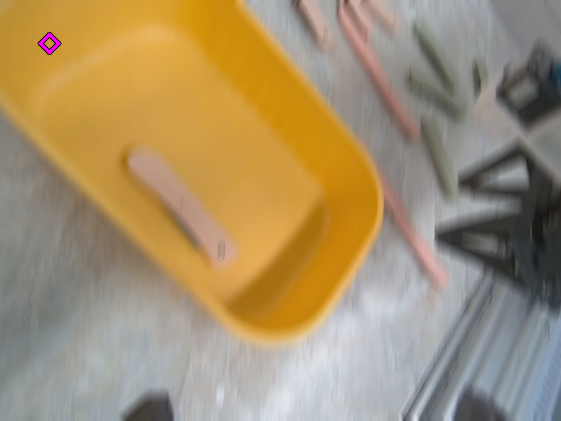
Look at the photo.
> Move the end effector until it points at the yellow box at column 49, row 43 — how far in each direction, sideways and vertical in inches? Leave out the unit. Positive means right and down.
(-6.5, -3.0)
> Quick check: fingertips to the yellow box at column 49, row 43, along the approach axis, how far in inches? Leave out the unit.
6.7
